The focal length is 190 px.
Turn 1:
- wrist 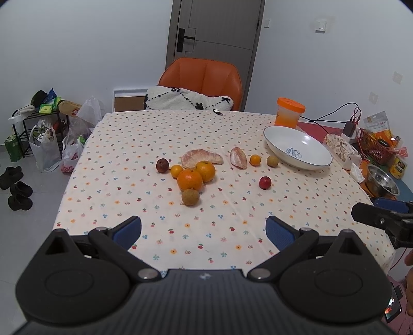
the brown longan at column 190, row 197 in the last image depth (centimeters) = 28.7
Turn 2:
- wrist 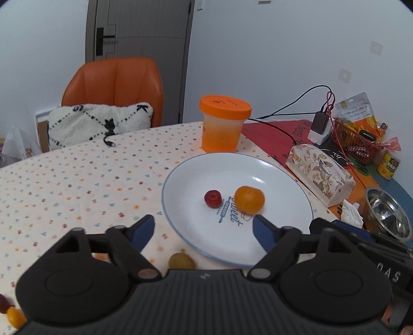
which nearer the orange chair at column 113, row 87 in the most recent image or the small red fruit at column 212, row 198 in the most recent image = small red fruit
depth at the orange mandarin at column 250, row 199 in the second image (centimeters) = 23.9
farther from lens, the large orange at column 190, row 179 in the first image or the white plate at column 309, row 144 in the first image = white plate
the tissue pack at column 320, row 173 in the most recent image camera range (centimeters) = 29.8
